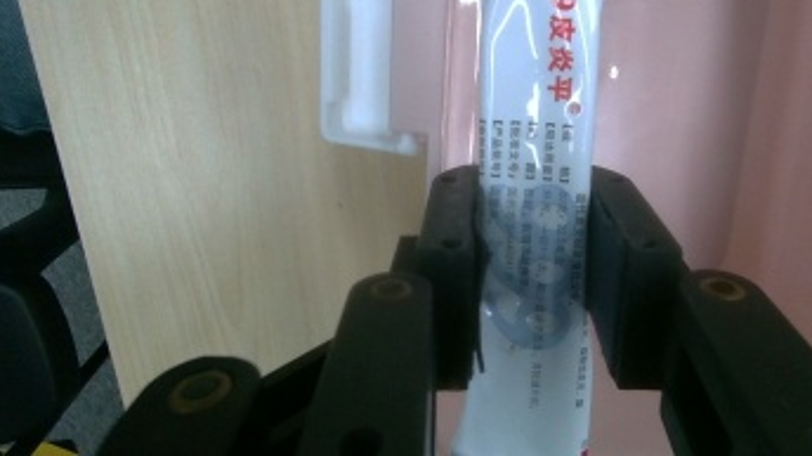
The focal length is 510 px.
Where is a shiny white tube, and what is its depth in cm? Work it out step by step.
Position in the image: (537, 126)
Opposite edges: (479, 169), (590, 176)
Apparent span = sqrt((590 - 479)**2 + (176 - 169)**2) = 111 px
Physical span ~ 1.9 cm
Distance from the camera = focal length * physical span / apparent span = 510 * 1.9 / 111 = 8.7 cm
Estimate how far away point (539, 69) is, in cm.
8.3
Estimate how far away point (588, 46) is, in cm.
8.4
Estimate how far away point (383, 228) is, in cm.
24.9
